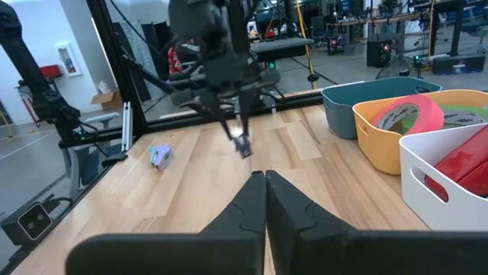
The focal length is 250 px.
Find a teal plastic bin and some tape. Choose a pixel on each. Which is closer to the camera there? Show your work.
Teal plastic bin: at (343, 95), depth: about 58.3 cm
Tape: at (415, 104), depth: about 38.3 cm
Compare the depths: 38.3 < 58.3
Closer to the camera: tape
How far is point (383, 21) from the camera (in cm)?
342.1
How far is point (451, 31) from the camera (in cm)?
347.2
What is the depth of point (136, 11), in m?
3.557
